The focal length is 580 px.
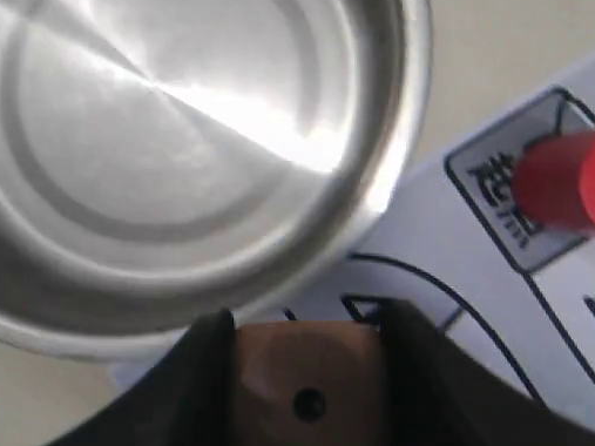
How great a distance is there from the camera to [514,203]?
0.208 meters

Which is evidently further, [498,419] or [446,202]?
[446,202]

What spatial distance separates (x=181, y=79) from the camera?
20.8 centimetres

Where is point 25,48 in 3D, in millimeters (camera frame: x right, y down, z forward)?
(-98, -63, 208)

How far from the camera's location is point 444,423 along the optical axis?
0.259ft

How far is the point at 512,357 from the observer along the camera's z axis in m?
0.211

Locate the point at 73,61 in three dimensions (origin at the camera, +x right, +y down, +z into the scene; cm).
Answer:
(-8.1, -5.8, 20.8)

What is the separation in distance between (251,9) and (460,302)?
0.129 meters

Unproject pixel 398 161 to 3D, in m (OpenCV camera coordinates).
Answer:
(0.029, -0.018, 0.166)

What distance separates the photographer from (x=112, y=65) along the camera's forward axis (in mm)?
208

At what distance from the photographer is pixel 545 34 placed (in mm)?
205

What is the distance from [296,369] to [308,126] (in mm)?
121

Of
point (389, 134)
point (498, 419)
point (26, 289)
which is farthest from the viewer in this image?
point (26, 289)

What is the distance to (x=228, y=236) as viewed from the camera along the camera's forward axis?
208mm

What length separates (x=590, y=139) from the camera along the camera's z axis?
6.26 inches

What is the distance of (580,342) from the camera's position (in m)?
0.210

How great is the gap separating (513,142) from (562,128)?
0.017 metres

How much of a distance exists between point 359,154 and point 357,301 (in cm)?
5.4

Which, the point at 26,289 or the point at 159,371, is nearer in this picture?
the point at 159,371

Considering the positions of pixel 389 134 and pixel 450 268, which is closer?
pixel 389 134

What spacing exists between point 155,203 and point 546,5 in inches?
6.10

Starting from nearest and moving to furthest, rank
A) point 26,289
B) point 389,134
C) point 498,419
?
1. point 498,419
2. point 389,134
3. point 26,289

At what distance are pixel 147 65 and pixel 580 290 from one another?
0.174 meters
